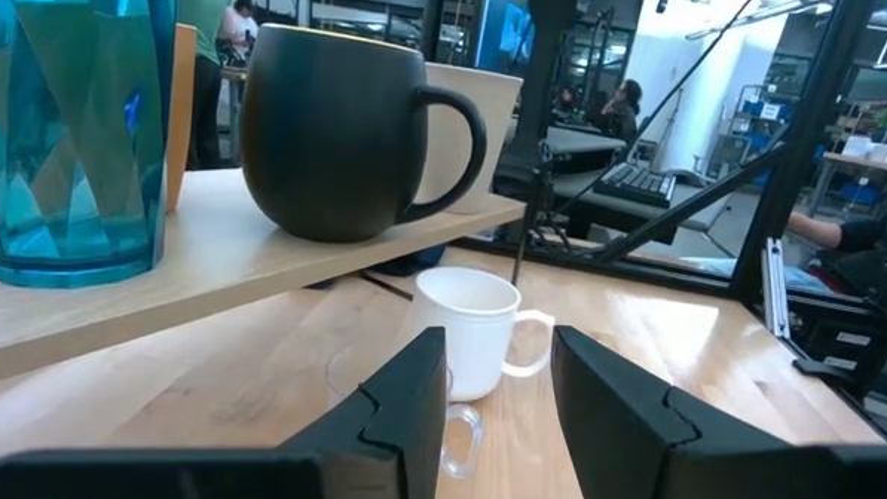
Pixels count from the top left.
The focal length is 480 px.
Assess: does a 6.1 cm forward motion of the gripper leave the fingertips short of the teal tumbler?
Yes
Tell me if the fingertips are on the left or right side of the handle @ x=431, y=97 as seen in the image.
right
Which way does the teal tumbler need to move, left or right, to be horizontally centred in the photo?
right
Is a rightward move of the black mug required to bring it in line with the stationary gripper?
Yes
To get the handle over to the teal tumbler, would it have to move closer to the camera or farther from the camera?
closer
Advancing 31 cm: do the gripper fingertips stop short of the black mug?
No
